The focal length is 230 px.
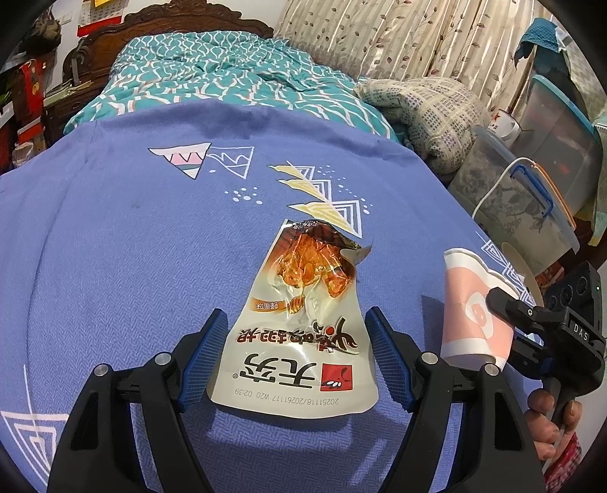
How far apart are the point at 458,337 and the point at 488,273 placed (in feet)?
0.229

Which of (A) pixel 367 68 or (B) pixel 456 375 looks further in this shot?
(A) pixel 367 68

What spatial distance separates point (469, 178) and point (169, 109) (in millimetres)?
722

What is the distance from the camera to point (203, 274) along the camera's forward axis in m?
0.146

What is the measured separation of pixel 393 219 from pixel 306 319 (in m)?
0.201

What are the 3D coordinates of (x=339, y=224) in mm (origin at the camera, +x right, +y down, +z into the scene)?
(41, -29, 223)

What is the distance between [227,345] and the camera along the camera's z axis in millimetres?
108

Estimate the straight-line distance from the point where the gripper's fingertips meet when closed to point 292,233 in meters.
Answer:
0.049

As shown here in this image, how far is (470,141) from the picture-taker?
1.634 feet

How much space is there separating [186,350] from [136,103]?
457 mm

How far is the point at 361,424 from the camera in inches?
4.18

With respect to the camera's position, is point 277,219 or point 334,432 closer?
point 334,432

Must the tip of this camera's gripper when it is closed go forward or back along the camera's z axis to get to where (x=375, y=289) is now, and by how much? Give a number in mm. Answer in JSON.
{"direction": "forward", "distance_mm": 50}

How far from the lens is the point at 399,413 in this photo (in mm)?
114

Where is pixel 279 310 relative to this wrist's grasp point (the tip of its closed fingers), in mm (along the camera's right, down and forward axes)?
(-9, -6, -11)

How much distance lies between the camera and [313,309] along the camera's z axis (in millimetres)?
119

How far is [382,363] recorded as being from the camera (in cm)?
9.1

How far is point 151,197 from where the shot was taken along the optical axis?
181 millimetres

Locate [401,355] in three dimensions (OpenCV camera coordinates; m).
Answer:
(0.040, 0.038, 0.076)

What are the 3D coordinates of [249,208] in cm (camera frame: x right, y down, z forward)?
(-4.3, -4.2, 20.5)

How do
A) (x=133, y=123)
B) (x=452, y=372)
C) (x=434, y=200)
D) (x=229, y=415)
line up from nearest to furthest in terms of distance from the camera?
(x=452, y=372)
(x=229, y=415)
(x=133, y=123)
(x=434, y=200)

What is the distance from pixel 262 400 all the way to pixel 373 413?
7.3cm

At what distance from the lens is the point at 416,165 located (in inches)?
17.25

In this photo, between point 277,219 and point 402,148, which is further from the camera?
point 402,148

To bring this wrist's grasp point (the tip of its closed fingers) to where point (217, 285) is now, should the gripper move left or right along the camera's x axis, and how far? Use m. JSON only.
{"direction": "left", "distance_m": 0.052}

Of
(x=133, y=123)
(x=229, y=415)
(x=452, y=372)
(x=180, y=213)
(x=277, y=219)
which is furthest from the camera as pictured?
(x=133, y=123)
